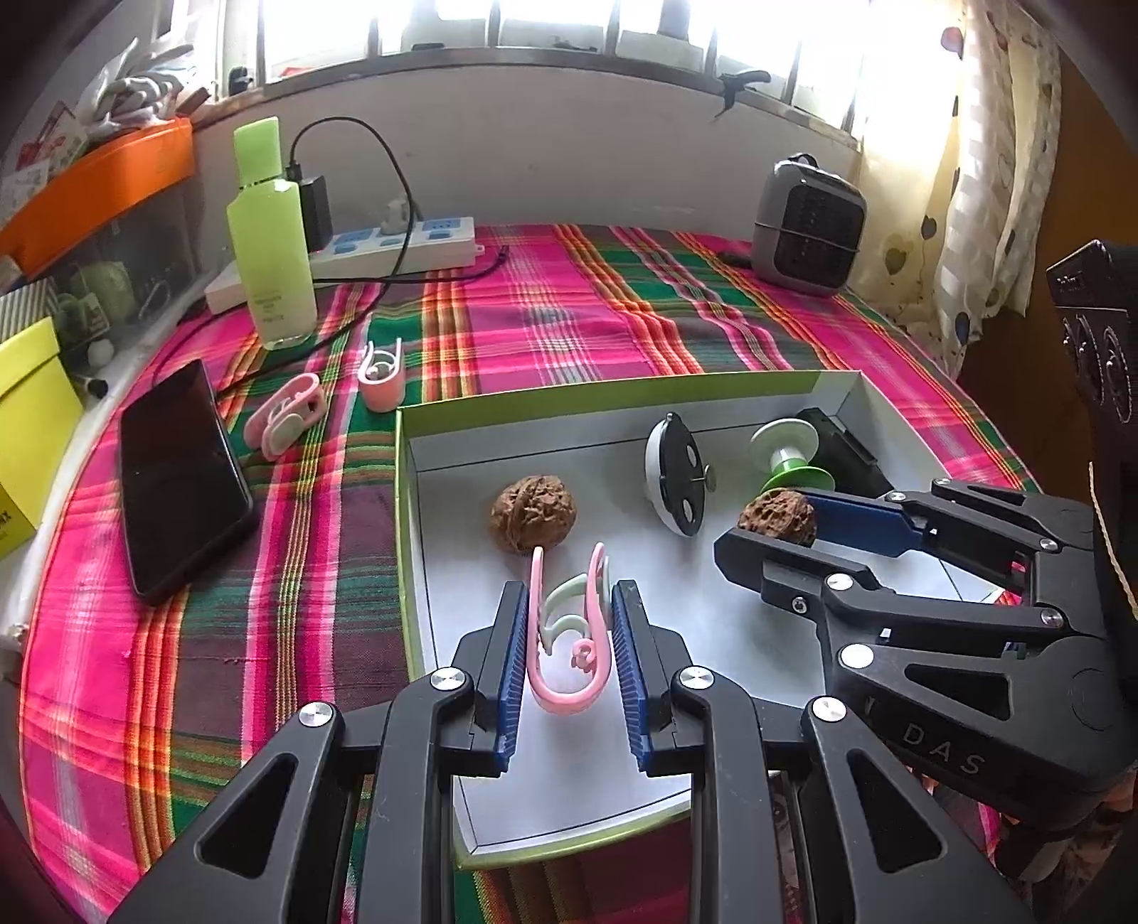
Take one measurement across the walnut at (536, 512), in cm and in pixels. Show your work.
Real size ≈ 2.9 cm
Edges: (494, 534), (571, 496)
Apparent size = √((571 − 494)² + (534 − 496)²) = 86 px
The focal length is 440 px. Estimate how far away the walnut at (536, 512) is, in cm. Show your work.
Distance from the camera = focal length × real size ÷ apparent size = 440 × 2.9 ÷ 86 = 14.8 cm
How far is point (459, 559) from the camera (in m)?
0.15
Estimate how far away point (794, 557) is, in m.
0.11
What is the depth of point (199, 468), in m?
0.15
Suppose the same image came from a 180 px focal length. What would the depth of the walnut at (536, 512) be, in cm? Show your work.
Distance from the camera = focal length × real size ÷ apparent size = 180 × 2.9 ÷ 86 = 6.1 cm
